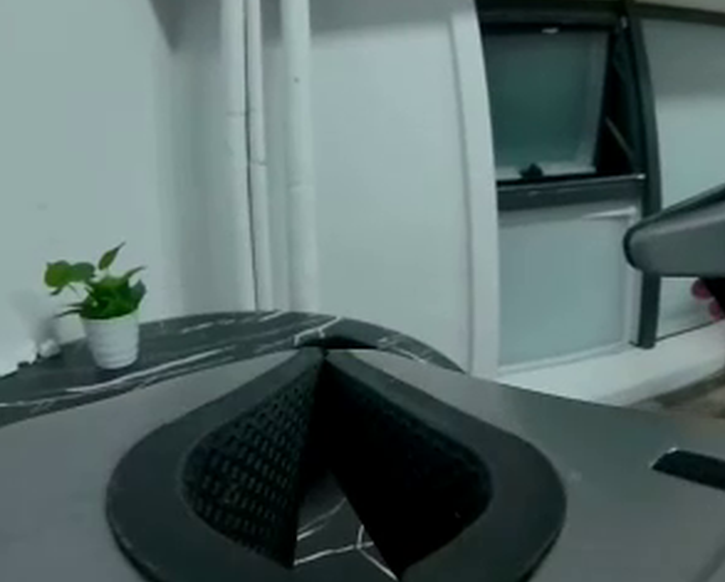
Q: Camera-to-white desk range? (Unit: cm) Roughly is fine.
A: I don't see any white desk in this image.
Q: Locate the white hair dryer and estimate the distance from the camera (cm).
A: I'd need a view that shows the white hair dryer, and this one doesn't.
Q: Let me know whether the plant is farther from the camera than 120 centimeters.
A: no
